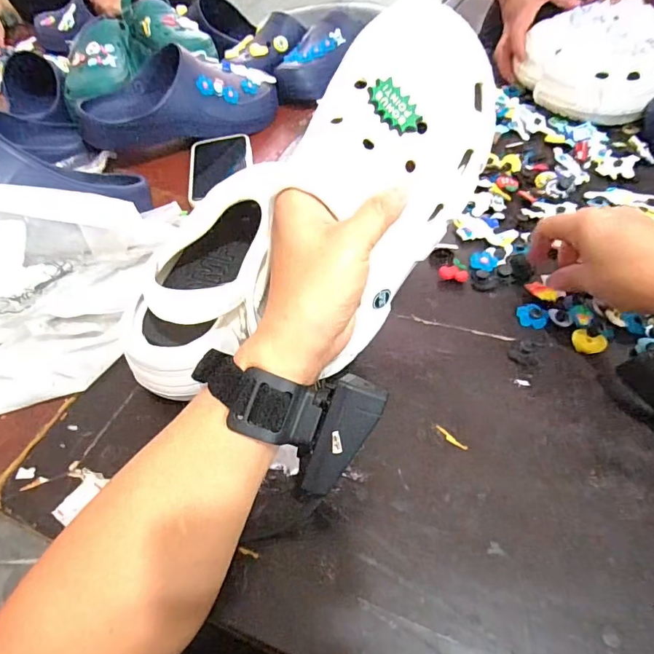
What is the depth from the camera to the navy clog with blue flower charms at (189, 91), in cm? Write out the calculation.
Edge pixels: (76, 116), (276, 84)
Real span across the line of sight ~ 28.7 cm
Span in pixels = sqrt((276 - 76)**2 + (116 - 84)**2) = 203 px
Focal length ~ 460 px
Depth = focal length * real span / span in pixels = 460 * 28.7 / 203 = 65.0 cm
